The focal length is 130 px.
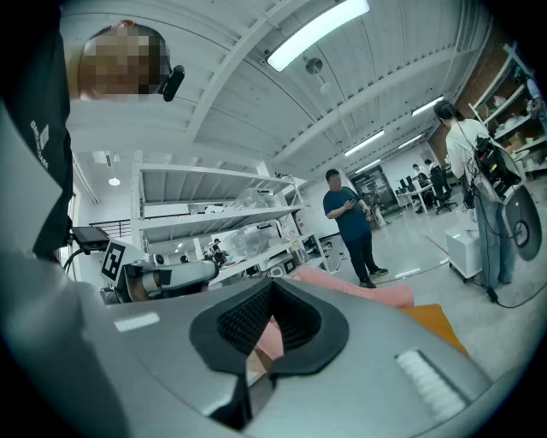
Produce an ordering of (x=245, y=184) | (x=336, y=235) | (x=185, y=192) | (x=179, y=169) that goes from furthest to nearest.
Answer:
(x=336, y=235), (x=245, y=184), (x=185, y=192), (x=179, y=169)

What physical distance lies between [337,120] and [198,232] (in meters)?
2.932

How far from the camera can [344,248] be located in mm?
3664

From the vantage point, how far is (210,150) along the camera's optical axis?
1792 mm

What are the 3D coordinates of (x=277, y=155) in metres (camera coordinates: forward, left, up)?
(2.887, -0.095, 1.393)

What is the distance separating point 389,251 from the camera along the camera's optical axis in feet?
6.630

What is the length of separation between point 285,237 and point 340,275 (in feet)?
5.229

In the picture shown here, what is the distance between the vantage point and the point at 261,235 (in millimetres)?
1246

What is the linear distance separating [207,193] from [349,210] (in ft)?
6.225

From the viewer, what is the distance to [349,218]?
1.654 metres

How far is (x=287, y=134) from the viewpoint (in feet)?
7.815

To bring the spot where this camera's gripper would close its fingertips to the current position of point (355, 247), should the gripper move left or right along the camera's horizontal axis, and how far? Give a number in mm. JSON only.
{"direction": "right", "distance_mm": 1185}

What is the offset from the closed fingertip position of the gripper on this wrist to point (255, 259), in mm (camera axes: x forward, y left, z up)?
(913, 143, -321)

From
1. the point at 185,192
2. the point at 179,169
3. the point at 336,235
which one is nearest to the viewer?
the point at 179,169

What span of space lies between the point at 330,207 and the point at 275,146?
180.8cm

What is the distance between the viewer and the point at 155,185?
905 millimetres

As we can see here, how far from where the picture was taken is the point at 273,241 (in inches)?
52.43

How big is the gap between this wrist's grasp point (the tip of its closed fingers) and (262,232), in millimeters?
1173

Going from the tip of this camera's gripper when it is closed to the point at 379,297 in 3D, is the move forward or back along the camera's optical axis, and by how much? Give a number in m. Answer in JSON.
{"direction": "forward", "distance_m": 0.436}

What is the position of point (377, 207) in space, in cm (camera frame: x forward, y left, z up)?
(388.5, -372.8, 24.0)

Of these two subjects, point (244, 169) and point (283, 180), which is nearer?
point (283, 180)

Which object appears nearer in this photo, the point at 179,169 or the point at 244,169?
the point at 179,169

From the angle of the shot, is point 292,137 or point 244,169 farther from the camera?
point 244,169

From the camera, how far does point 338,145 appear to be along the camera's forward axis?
3.236 metres

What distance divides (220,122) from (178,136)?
64.6cm

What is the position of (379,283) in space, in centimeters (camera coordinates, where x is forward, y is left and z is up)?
(136.4, -148.5, -96.9)

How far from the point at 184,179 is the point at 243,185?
2.353 ft
